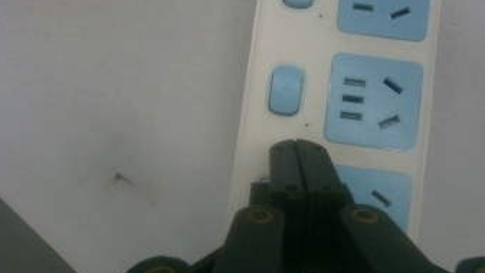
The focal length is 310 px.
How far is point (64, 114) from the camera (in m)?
0.145
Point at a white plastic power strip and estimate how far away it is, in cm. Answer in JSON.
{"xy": [300, 39], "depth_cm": 11.7}
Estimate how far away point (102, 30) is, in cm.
14.7
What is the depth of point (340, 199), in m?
0.075
